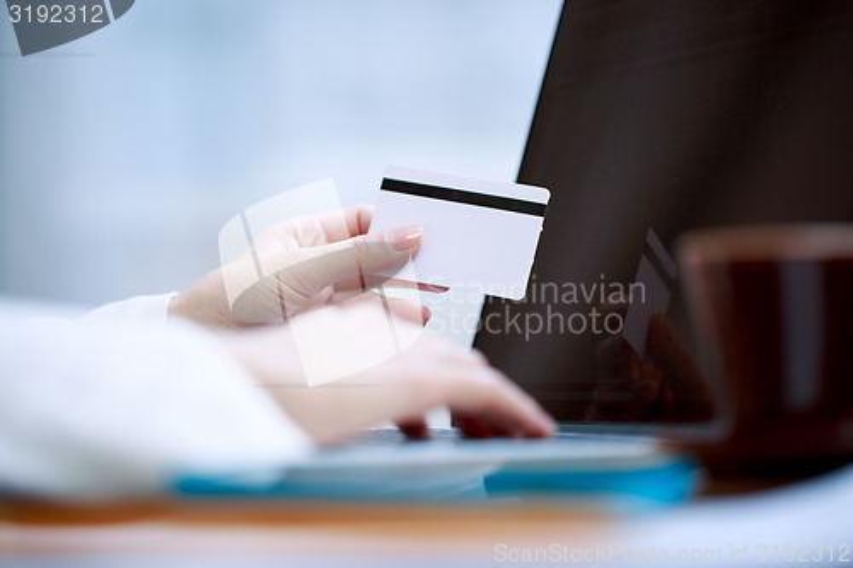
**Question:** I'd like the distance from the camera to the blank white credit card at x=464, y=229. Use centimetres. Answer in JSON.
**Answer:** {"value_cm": 65.2}

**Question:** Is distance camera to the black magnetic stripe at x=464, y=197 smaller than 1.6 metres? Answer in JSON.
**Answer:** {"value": true}

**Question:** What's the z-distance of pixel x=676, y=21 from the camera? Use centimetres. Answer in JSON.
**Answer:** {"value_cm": 67.2}

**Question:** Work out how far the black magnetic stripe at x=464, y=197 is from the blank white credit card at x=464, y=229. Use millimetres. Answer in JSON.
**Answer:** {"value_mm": 16}

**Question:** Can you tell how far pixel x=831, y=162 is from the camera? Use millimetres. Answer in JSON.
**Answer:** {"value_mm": 572}

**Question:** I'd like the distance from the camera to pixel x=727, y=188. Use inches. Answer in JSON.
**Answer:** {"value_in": 23.9}

